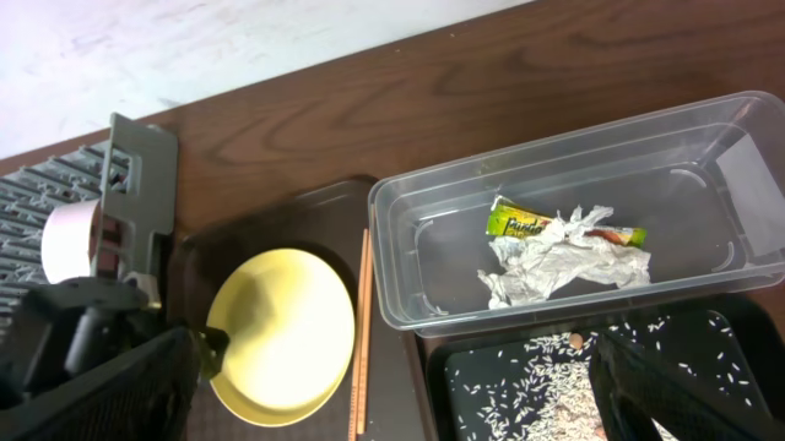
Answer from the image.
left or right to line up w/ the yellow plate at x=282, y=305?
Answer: left
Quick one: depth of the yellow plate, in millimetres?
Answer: 456
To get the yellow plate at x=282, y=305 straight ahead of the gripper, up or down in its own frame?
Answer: down
